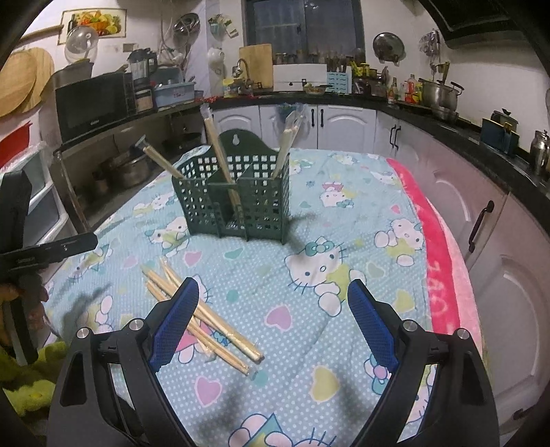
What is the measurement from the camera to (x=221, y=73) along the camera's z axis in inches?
63.77

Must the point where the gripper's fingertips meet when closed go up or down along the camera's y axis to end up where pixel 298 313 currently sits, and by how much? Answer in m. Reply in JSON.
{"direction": "down", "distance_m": 0.064}

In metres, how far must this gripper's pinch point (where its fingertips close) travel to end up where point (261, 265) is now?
0.164

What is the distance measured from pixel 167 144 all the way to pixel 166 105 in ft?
1.194

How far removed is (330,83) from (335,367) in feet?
6.519

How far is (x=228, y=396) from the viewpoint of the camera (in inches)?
5.84

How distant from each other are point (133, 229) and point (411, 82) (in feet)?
5.942

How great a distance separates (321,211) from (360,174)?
22.1 cm

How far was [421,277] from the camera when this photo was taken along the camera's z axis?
24.2cm

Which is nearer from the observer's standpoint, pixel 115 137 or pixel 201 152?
pixel 201 152

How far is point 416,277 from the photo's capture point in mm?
243

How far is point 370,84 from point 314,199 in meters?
1.649

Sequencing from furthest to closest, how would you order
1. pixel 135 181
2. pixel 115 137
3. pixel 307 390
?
pixel 115 137 > pixel 135 181 > pixel 307 390

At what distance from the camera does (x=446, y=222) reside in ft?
1.414

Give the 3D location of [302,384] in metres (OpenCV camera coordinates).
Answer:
(0.028, 0.150, 0.157)

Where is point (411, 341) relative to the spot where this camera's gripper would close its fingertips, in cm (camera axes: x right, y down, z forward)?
(5.0, 0.6, -7.3)

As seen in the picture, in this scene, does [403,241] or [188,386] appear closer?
[188,386]

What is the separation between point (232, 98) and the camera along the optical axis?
1.335m

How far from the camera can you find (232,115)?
1.400m

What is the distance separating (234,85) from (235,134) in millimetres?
1752

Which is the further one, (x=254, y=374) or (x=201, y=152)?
(x=201, y=152)

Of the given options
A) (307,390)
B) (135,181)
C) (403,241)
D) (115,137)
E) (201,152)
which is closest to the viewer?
(307,390)

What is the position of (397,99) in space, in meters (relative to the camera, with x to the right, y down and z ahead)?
(1.070, -1.090, 1.340)

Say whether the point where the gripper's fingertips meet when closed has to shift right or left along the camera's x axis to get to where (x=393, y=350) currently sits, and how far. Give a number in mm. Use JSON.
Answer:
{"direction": "right", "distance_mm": 43}

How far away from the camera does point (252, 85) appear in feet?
5.275

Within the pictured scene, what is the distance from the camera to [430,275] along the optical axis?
0.242m

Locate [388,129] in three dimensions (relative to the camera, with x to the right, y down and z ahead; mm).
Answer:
(648, -542, 964)
